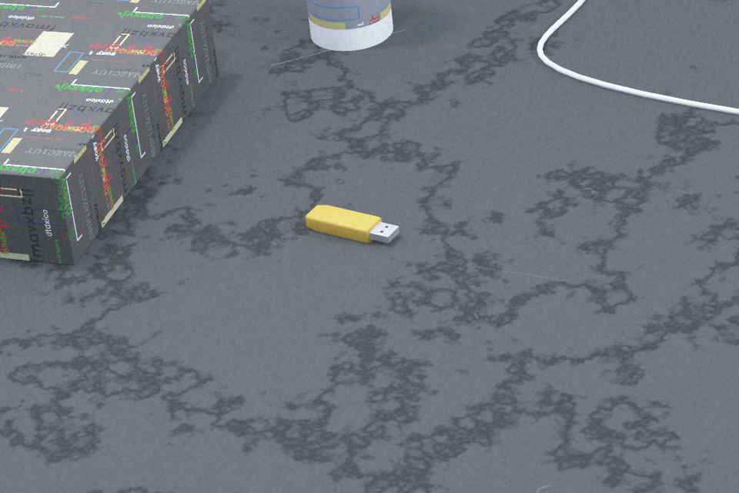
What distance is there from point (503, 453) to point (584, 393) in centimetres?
6.1

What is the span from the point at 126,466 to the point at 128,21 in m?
0.377

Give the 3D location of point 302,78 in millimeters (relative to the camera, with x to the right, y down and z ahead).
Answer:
(-41, -103, 1585)

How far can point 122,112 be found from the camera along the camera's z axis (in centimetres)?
146.7

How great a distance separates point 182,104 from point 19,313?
215 mm

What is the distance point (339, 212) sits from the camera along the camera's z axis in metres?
1.427

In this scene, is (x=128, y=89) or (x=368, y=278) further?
(x=128, y=89)

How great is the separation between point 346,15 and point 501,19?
0.102 metres

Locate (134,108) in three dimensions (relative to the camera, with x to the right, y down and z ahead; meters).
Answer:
(-0.135, -0.079, 1.482)

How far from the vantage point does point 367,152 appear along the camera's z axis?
149.9 cm

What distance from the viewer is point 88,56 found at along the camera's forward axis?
1513mm

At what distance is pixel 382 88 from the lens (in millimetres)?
1564

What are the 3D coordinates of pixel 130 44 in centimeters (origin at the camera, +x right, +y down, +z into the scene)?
(-14.1, -11.9, 152.1)

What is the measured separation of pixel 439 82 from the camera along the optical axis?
1564 millimetres

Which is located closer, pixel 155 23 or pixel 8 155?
pixel 8 155

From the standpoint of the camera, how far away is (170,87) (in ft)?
5.017

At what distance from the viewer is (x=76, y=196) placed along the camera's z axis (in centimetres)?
141.8

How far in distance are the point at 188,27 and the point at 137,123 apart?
0.088m

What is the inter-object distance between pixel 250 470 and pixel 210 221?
24.0cm

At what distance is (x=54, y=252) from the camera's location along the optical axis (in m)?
1.423
